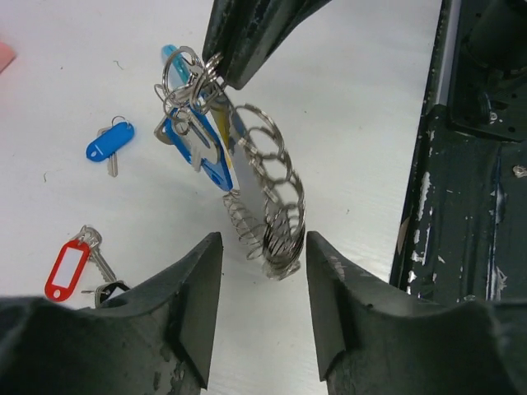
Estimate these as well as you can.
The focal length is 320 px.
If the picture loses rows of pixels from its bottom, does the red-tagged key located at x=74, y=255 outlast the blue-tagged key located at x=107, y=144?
No.
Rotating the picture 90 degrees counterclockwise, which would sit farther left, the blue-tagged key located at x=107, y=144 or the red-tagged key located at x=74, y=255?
The blue-tagged key.
